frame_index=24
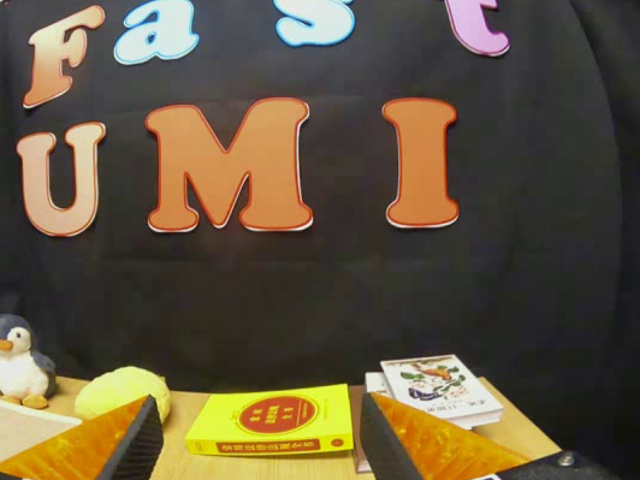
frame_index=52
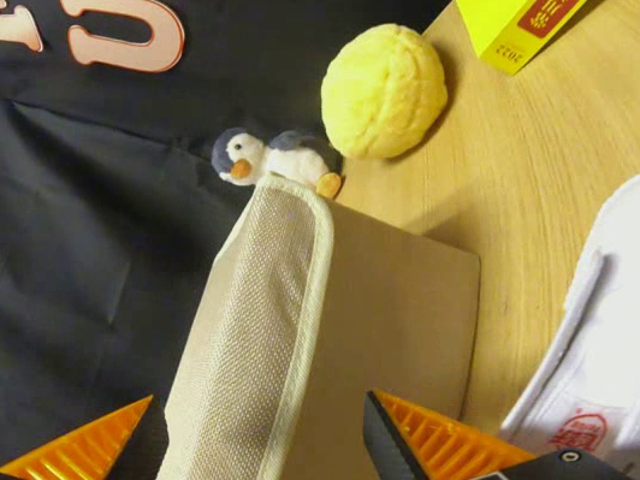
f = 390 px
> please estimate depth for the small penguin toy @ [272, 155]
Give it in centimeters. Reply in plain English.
60.7 cm from the camera.
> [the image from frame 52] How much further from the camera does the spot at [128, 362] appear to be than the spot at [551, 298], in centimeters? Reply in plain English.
Approximately 68.9 cm.
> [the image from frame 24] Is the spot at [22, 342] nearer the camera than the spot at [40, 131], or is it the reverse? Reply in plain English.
Pretty sure it's the spot at [22, 342].
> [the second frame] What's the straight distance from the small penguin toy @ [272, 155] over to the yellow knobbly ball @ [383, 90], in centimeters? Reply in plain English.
About 28.9 cm.
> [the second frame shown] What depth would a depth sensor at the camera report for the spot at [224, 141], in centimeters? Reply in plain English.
It's 59.0 cm away.
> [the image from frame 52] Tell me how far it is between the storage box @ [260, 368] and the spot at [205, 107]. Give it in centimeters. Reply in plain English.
Best guess: 87.2 cm.
